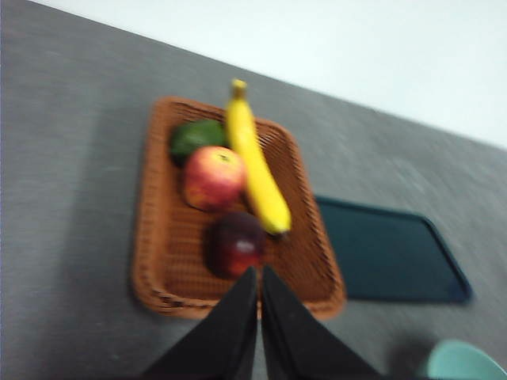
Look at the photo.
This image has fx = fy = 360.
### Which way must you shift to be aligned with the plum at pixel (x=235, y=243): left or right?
It's left for the plum at pixel (x=235, y=243).

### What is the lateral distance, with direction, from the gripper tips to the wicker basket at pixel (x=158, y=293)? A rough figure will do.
Approximately 8 centimeters left.

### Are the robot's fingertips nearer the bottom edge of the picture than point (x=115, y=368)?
No.

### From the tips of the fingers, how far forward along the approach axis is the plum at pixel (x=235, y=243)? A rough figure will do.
About 19 centimeters, forward only.

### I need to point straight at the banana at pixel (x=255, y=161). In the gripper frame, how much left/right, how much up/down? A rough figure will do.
You'd move 1 centimeter left and 5 centimeters down.

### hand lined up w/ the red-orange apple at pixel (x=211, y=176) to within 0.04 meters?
No

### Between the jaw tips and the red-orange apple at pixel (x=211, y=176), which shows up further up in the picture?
In the picture, the red-orange apple at pixel (x=211, y=176) appears further up.

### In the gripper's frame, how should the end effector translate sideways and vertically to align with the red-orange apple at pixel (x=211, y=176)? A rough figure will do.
Shift 5 centimeters left and 5 centimeters down.

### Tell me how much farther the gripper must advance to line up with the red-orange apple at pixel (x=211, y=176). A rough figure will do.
25 centimeters from the fingertips.

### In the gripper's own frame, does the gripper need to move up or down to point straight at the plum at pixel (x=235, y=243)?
Move down.

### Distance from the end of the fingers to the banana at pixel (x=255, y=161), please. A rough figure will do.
Looks like 32 centimeters.

